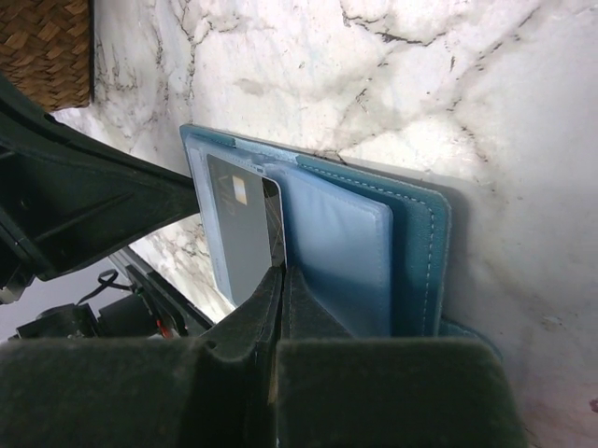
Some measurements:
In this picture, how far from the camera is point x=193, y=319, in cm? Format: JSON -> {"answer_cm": 37.8}
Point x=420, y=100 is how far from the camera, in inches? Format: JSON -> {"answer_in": 3.4}
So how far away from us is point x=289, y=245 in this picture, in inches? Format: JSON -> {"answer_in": 5.6}
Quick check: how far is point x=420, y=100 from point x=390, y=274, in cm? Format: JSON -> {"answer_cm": 4.8}
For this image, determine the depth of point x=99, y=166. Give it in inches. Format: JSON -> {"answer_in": 6.7}
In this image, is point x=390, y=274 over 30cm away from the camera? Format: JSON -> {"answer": false}
